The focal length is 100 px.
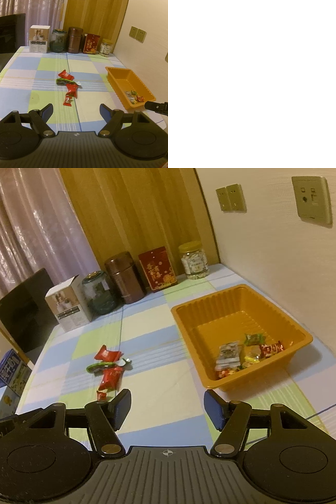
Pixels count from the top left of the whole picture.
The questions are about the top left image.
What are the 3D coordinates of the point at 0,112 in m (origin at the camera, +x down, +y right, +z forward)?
(0.103, -0.295, 0.235)

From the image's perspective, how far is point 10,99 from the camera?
290mm

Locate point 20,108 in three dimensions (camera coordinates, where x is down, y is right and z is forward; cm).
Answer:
(9.0, -22.2, 28.0)

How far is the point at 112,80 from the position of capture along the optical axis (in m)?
0.473

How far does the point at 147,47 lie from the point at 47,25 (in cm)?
70.1

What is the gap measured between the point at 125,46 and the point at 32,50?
73.3 centimetres

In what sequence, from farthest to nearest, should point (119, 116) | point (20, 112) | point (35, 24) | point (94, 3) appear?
point (35, 24) > point (94, 3) > point (20, 112) > point (119, 116)

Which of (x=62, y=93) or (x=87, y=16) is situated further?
(x=87, y=16)

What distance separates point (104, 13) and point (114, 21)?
0.379 ft

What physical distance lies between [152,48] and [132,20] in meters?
0.316

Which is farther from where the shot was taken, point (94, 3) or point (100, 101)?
point (94, 3)

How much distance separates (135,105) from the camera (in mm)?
335

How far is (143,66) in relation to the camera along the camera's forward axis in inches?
22.21

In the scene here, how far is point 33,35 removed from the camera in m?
0.514

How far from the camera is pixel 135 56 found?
0.629 metres

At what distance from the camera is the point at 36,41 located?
1.796ft

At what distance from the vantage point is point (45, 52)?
0.614 metres
